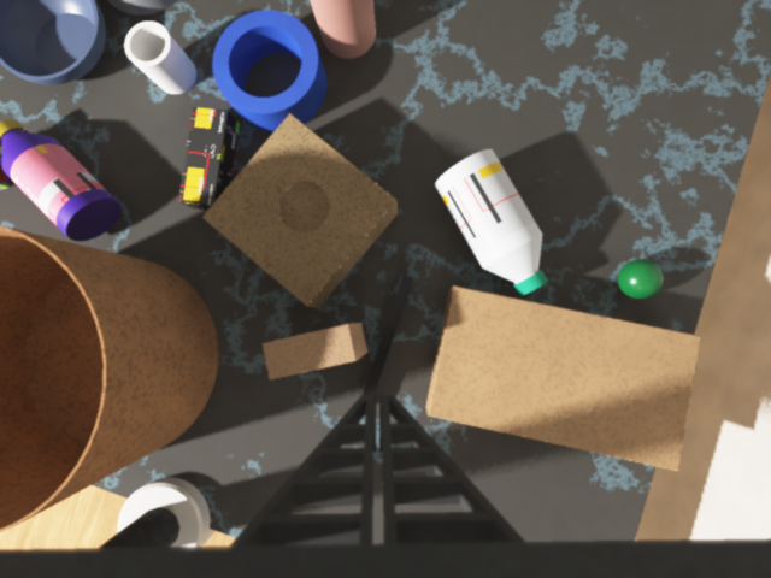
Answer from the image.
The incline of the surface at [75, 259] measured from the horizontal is 89°.
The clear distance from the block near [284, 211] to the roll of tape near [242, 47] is 1cm.
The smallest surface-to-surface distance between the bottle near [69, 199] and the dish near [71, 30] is 5cm.
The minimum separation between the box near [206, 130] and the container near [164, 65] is 4cm.
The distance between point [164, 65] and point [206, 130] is 7cm.
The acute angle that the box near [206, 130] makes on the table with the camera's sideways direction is 83°.
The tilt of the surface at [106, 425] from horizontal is 90°.
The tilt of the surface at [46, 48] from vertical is 90°.
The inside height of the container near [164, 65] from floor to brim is 6cm.
